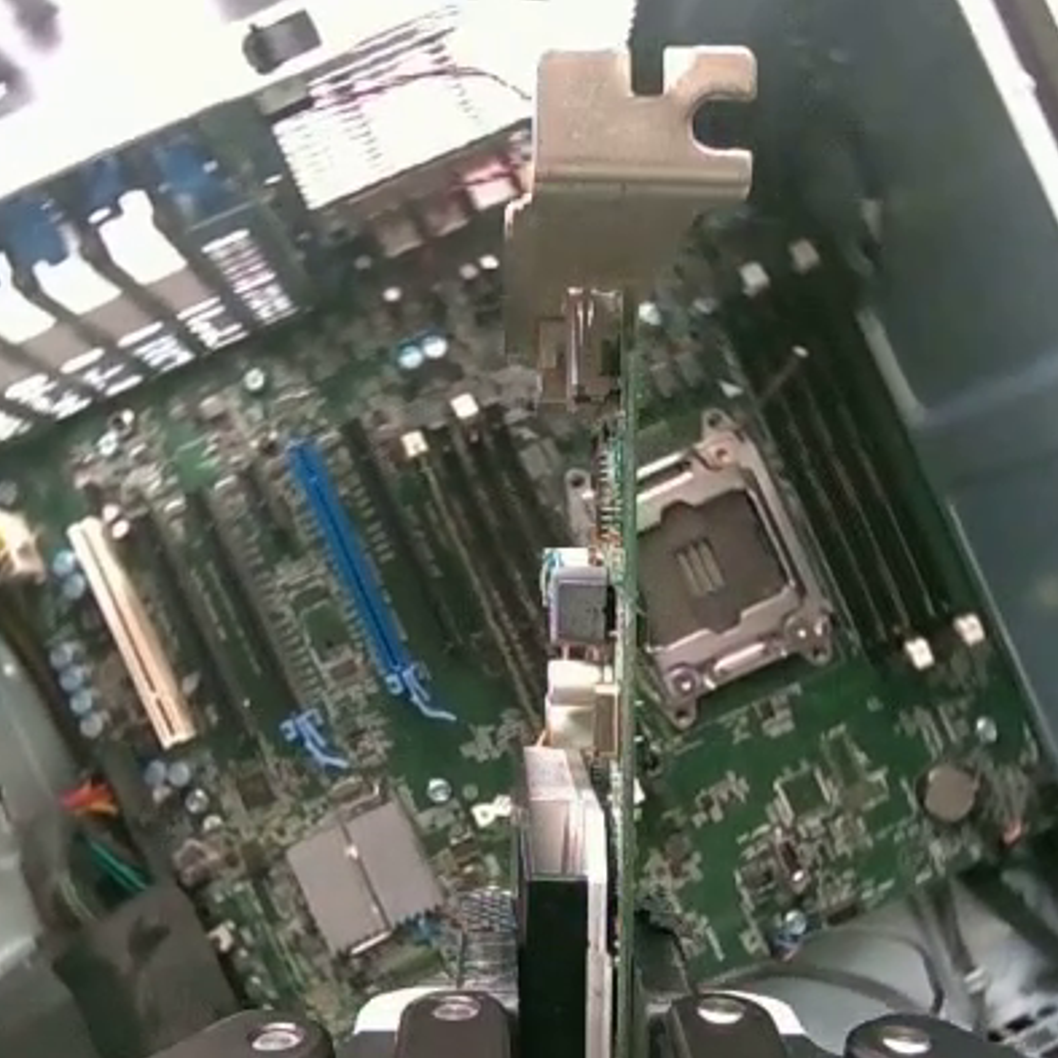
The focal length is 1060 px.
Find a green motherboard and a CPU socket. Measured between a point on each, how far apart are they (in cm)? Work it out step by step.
Green motherboard: pixel (334, 503), depth: about 38.0 cm
CPU socket: pixel (731, 597), depth: about 38.8 cm
Difference across the image: about 14.8 cm
Depth difference = 38.8 - 38.0 = 0.8 cm
Total distance = sqrt(difference across the image^2 + depth difference^2) = sqrt(14.8^2 + 0.8^2) = 14.8 cm
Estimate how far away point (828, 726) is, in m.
0.39
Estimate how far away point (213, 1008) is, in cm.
34.4
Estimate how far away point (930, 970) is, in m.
0.40
